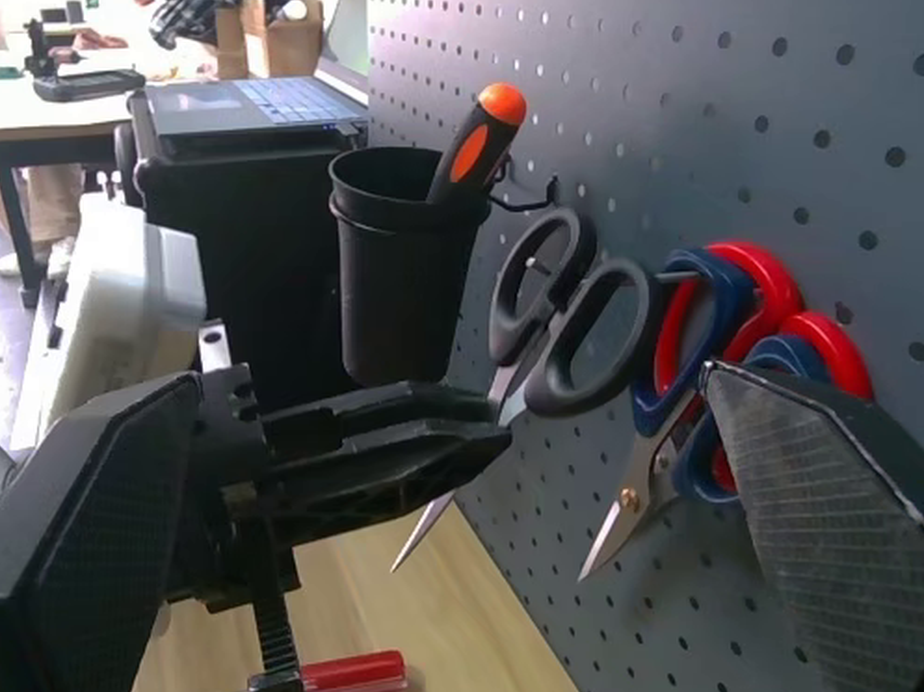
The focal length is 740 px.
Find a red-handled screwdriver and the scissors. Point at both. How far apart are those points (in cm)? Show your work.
Red-handled screwdriver: at (473, 159), depth ≈ 33.0 cm
Scissors: at (514, 341), depth ≈ 31.7 cm
Offset in the image plane ≈ 8.3 cm
Depth offset = 33.0 − 31.7 = 1.3 cm
Distance = √(offset in the image plane² + depth offset²) = √(8.3² + 1.3²) = 8.4 cm
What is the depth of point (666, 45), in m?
0.279
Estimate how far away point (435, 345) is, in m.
0.388
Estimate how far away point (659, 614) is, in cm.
32.8
